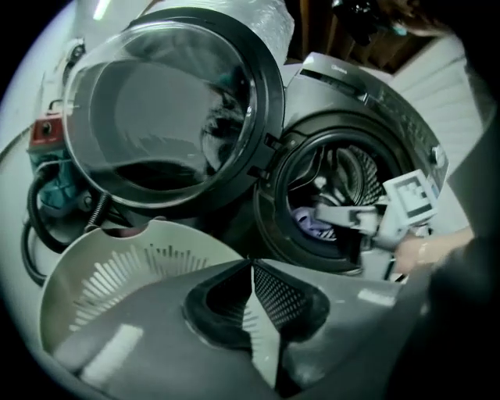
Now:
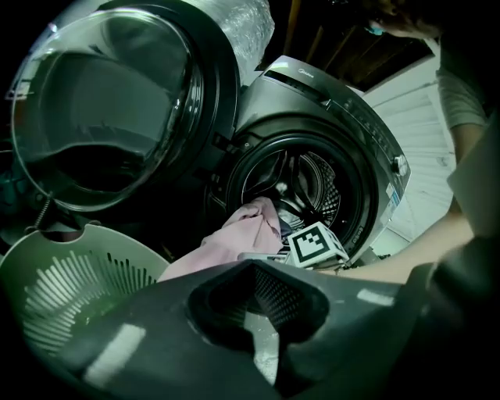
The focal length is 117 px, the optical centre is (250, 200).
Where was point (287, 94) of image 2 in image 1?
[324, 92]
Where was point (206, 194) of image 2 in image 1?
[256, 190]
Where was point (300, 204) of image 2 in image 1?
[339, 198]
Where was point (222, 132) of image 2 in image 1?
[272, 132]
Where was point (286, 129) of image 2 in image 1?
[328, 125]
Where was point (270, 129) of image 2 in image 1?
[313, 126]
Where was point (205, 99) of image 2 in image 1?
[258, 103]
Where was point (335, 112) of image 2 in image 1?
[372, 106]
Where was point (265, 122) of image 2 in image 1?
[308, 120]
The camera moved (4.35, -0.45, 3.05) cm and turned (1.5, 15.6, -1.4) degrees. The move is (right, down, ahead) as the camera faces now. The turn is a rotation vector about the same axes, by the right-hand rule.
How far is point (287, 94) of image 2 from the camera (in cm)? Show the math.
Same point in image 1: (324, 92)
Lens distortion: too large to triangulate
Estimated depth ≈ 22.4 cm
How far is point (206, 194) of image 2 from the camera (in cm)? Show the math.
Same point in image 1: (256, 190)
Lens distortion: small
Without the rotation = (256, 190) rotated by (-1.5, -15.6, 1.4) degrees = (224, 193)
Disparity in x = 224 - 206 = 18 px
Pixels from centre = 224 - 250 = -26 px
Depth = (focal length · move right - pixels from centre · move ahead) / disparity = (117 · 4.35 - (-26) · 3.05) / 18 = (508.95 - (-79.3)) / 18 = 588.25 / 18 = 32.7 cm
